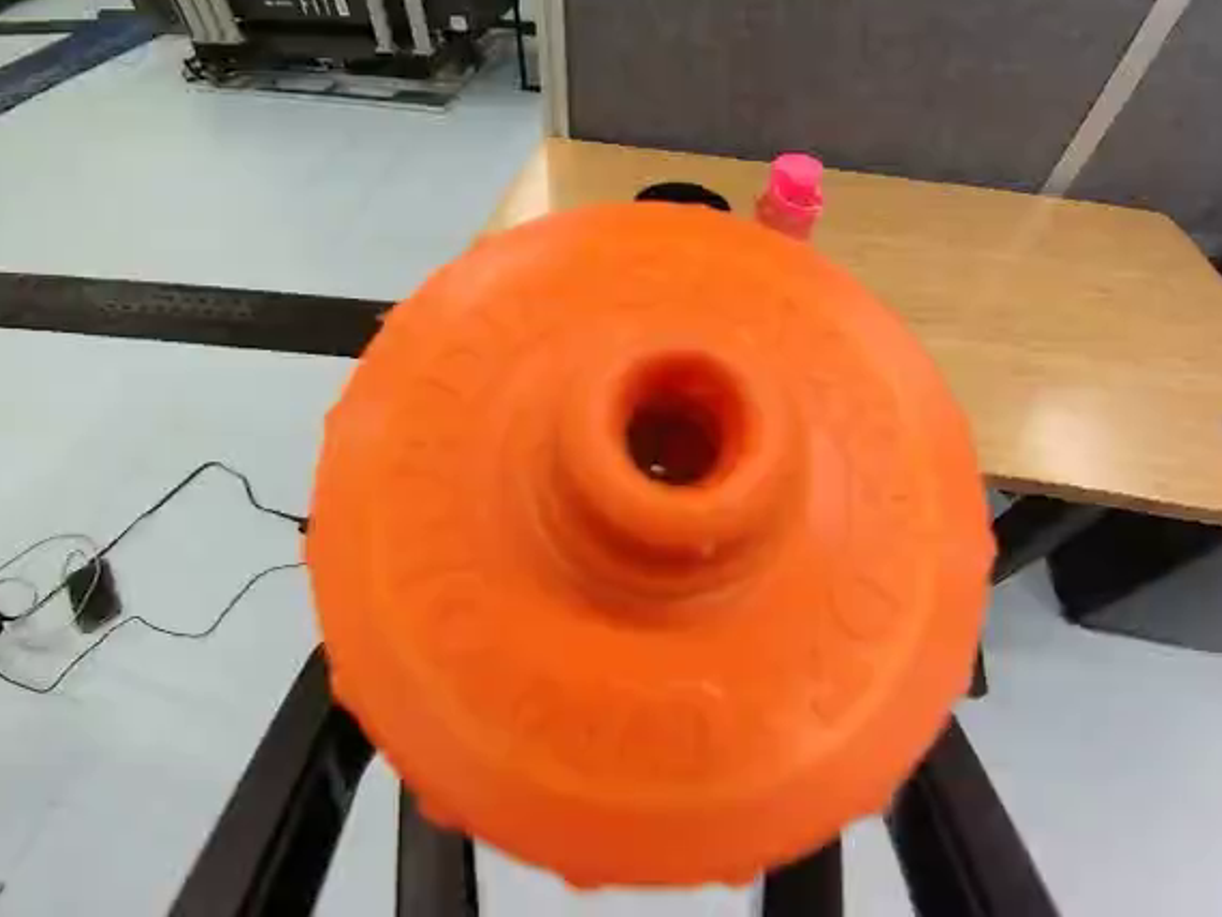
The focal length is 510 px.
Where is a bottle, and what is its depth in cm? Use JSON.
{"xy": [793, 198], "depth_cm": 51.9}
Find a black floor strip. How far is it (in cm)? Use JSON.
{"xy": [228, 316], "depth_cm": 168.6}
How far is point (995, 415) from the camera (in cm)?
54.5
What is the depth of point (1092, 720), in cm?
98.5
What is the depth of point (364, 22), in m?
2.48
